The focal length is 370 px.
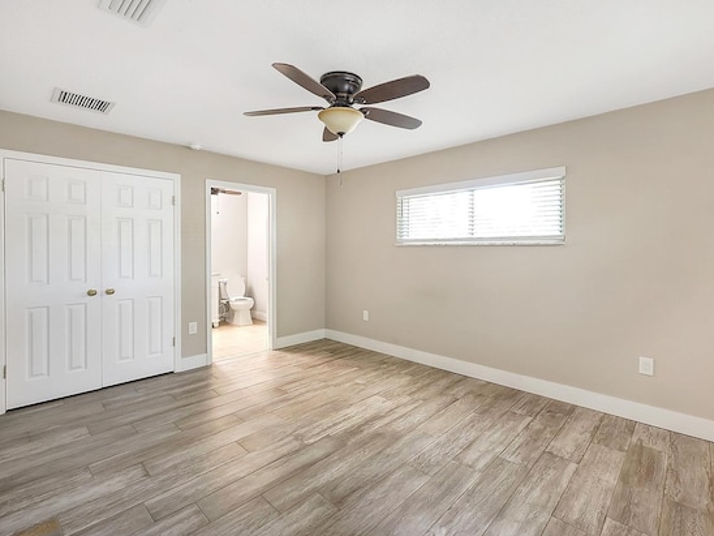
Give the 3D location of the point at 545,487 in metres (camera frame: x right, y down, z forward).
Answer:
(1.08, 1.25, 2.08)

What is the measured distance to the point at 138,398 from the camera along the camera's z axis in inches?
135

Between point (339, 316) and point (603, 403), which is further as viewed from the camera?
point (339, 316)

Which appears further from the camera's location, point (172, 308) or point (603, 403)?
point (172, 308)

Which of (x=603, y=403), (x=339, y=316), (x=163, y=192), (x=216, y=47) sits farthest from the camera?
(x=339, y=316)

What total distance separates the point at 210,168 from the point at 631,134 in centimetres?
409

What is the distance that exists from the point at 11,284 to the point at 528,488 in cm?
410

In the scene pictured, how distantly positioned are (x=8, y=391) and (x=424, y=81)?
3975mm

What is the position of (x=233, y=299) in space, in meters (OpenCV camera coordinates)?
(-2.21, 0.56, 6.83)

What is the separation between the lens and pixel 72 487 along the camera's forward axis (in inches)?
85.4

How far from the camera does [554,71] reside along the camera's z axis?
7.48 ft

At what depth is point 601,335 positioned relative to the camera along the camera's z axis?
2.97 metres

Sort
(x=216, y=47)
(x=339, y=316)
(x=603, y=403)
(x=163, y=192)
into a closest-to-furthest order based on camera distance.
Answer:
(x=216, y=47), (x=603, y=403), (x=163, y=192), (x=339, y=316)

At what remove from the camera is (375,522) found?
184 centimetres

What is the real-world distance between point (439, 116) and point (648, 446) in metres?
2.87

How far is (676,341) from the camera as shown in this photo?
8.58 feet

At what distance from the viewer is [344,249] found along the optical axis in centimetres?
526

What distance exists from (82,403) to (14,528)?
1.63m

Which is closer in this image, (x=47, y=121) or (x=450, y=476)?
(x=450, y=476)

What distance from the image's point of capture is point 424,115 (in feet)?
10.0

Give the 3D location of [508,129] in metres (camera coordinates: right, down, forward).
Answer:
(1.42, -1.28, 3.36)

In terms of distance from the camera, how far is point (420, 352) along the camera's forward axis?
4.36m

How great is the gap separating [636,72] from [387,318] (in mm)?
3405
